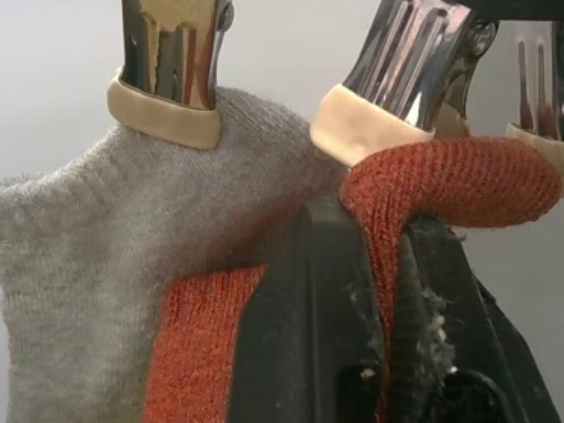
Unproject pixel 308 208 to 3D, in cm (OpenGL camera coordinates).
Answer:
(0.4, 0.0, -8.0)

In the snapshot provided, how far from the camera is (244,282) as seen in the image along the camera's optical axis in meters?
0.105

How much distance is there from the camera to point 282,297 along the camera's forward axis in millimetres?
70

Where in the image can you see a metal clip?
[394,70]

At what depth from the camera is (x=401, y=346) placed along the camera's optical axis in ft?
0.230

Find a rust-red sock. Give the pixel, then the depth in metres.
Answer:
(463, 176), 0.082 metres

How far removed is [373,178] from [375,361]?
27mm

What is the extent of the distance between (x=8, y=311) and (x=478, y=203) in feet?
0.294

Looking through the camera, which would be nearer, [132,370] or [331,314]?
[331,314]

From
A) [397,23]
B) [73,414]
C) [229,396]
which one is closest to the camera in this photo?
[229,396]

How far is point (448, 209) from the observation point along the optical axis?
0.082m

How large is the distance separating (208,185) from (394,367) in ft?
0.169

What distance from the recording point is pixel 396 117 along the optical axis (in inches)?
3.81

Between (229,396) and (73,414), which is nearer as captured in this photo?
(229,396)

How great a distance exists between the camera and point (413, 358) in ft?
0.223

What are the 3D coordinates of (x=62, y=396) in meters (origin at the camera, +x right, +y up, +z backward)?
(-0.044, -0.037, -0.123)

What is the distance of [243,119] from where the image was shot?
10.6cm

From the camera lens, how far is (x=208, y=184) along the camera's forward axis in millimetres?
108

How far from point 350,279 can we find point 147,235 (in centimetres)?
5.3
